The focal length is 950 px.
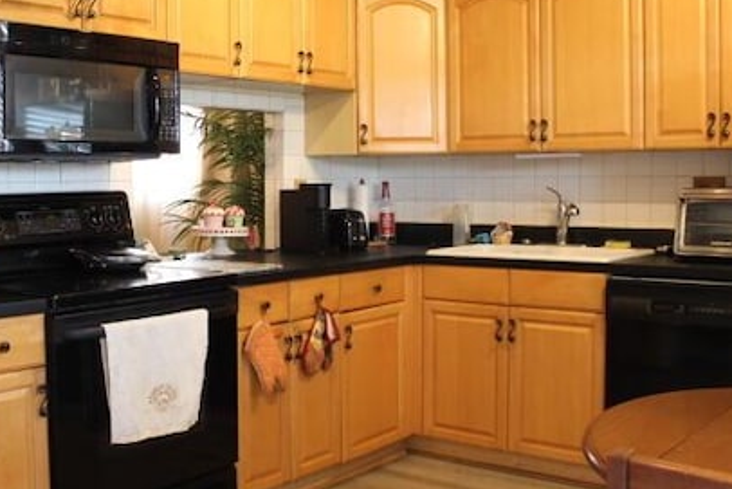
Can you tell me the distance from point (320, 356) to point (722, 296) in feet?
4.86

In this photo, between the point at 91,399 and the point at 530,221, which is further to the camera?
the point at 530,221

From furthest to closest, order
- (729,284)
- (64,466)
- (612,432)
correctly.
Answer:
(729,284) → (64,466) → (612,432)

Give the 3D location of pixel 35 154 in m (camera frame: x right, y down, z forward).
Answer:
(-1.03, -0.28, 2.91)

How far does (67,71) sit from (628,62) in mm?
2291

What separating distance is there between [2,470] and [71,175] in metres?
1.20

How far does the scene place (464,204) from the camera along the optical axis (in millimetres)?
4745

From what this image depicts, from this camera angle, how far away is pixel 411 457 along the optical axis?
4261mm

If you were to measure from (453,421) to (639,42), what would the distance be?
178cm

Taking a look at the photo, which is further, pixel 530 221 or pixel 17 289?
pixel 530 221

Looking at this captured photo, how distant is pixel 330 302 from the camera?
12.2 ft

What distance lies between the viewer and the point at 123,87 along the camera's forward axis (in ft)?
10.5

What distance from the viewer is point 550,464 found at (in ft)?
13.0

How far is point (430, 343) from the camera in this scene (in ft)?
13.6

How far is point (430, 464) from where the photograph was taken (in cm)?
415

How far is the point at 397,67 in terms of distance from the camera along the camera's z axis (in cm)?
439

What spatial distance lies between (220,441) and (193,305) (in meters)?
0.49

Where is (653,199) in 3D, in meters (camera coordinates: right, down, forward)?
(1.28, -0.20, 4.27)

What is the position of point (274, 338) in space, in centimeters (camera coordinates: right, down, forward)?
(-33, 34, 345)

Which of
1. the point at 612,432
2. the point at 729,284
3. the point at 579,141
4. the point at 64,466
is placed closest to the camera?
the point at 612,432

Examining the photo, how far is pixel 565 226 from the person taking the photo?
444 centimetres

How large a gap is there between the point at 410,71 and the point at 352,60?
0.94 ft

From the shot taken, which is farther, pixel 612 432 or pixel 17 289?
pixel 17 289
